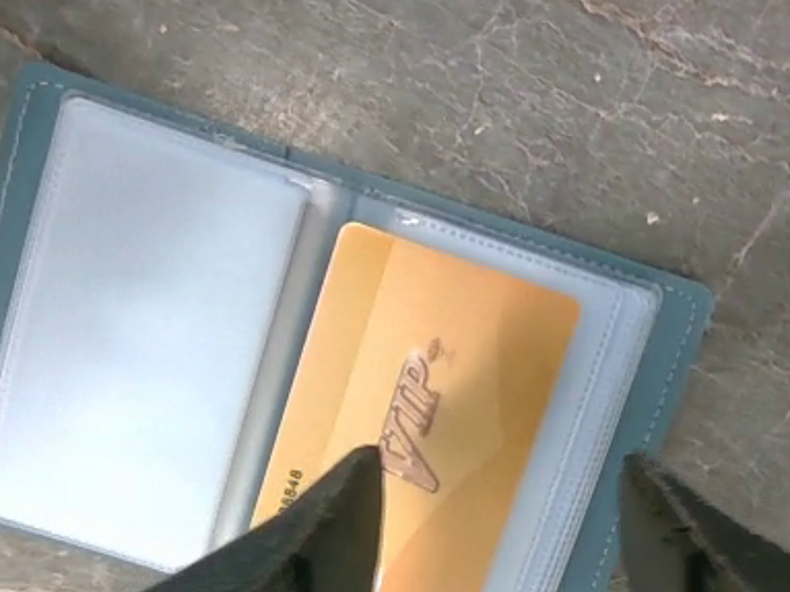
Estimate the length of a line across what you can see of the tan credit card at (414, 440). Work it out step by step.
Physical span ~ 5.4 cm
Edge pixels: (289, 397), (521, 477)
Span in pixels = sqrt((521 - 289)**2 + (477 - 397)**2) = 245 px
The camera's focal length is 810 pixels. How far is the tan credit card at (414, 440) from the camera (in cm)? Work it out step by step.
Distance from the camera = focal length * physical span / span in pixels = 810 * 5.4 / 245 = 17.9 cm
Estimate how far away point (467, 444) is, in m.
0.179
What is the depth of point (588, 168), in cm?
18.6
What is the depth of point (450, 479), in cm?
18.0
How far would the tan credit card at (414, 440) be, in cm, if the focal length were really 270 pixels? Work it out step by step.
Distance from the camera = focal length * physical span / span in pixels = 270 * 5.4 / 245 = 6.0 cm
